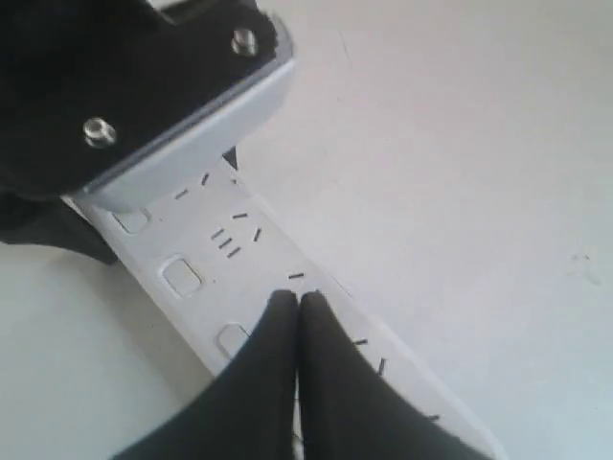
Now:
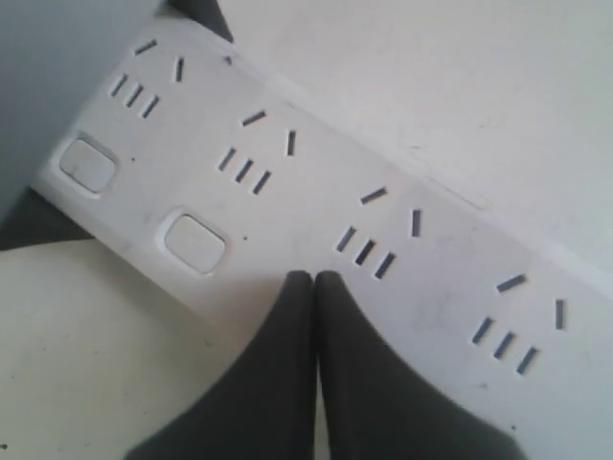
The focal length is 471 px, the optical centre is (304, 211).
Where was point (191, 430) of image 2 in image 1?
on the gripper
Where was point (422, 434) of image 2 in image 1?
on the gripper
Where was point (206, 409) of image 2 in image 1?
on the gripper
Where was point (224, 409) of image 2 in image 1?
on the gripper
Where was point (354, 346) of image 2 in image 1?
on the gripper
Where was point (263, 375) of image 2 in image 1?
on the gripper
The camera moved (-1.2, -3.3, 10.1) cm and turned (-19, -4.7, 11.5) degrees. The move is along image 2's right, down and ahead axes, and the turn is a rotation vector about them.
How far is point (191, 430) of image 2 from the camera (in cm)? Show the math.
Same point in image 1: it moves with the camera, so can't triangulate
Estimated depth ≈ 6.5 cm
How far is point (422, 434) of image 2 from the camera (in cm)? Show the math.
Same point in image 1: it moves with the camera, so can't triangulate
Estimated depth ≈ 6.4 cm
